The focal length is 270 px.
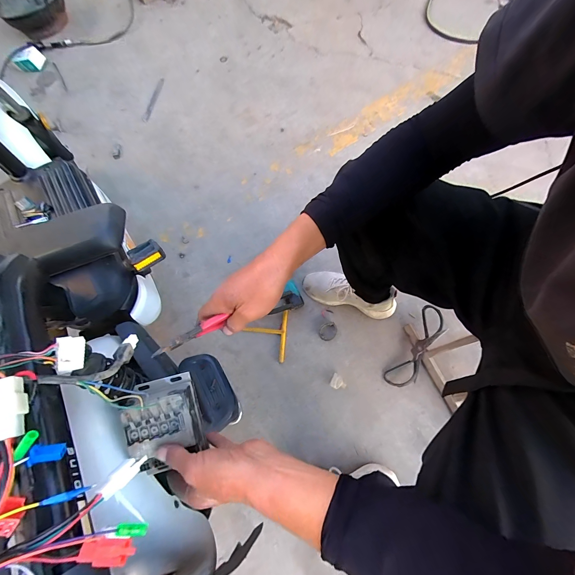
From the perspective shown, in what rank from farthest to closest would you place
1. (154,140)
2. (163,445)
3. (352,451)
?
(154,140) → (352,451) → (163,445)

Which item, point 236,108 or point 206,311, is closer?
point 206,311

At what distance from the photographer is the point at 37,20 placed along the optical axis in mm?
1179

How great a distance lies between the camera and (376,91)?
3.922ft

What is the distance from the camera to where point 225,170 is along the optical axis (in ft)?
3.488

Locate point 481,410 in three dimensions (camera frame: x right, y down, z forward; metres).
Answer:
(0.251, 0.159, 0.354)

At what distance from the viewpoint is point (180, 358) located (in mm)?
846

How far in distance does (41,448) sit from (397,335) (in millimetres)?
777

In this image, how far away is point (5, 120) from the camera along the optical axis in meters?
0.683

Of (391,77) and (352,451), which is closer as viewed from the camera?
(352,451)

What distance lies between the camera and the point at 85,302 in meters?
0.476

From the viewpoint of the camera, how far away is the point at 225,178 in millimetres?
1039

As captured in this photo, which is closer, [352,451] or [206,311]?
[206,311]

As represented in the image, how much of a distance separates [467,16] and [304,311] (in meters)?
1.707

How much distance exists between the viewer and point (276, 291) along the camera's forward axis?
0.306 m

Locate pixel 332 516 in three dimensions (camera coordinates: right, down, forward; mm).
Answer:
(40, 204, 243)

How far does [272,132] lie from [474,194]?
0.920 meters

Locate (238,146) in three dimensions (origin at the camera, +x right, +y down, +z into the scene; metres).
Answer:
(-0.194, -0.561, 1.091)

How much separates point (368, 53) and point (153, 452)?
1.710 meters

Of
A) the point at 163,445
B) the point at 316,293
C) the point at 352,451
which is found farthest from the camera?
the point at 316,293

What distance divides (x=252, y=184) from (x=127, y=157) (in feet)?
1.694

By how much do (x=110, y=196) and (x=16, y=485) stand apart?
1.018 m

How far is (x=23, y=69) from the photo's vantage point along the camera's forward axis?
1.184m
